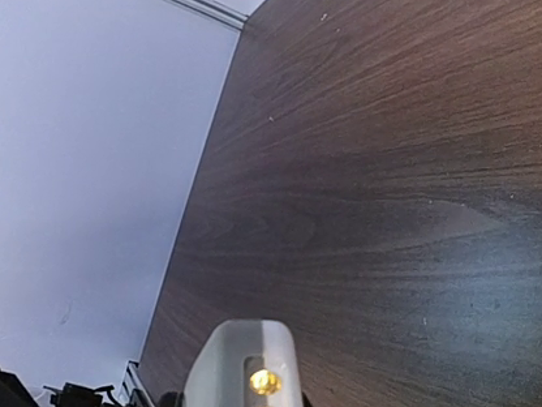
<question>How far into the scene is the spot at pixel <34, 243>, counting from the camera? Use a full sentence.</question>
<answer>The distance from the camera to the spot at pixel <34, 243> is 27.6 in.</answer>
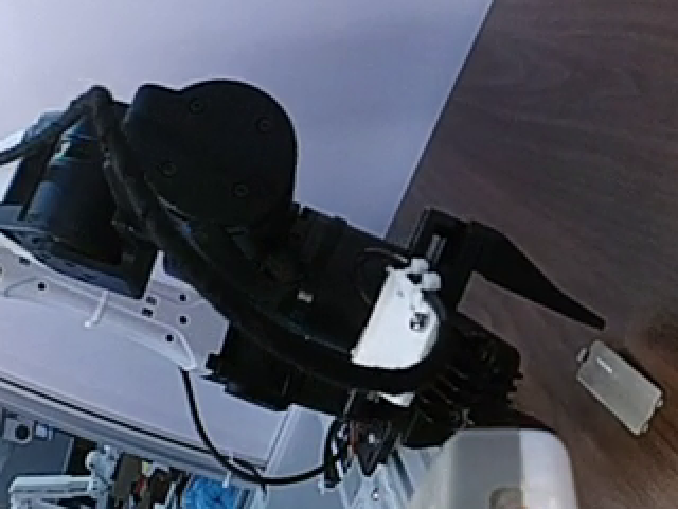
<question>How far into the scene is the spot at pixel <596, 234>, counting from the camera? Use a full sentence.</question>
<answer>The distance from the camera to the spot at pixel <596, 234> is 15.4 in.</answer>
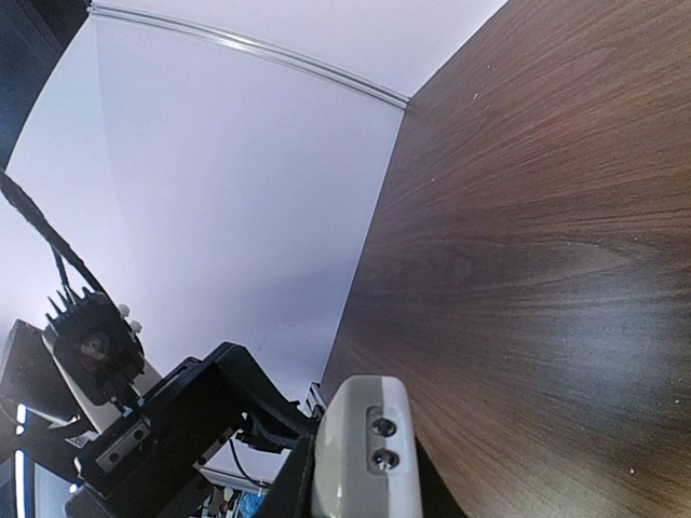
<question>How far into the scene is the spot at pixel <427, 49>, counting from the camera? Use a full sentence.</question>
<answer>The distance from the camera to the spot at pixel <427, 49> is 26.9 in.</answer>
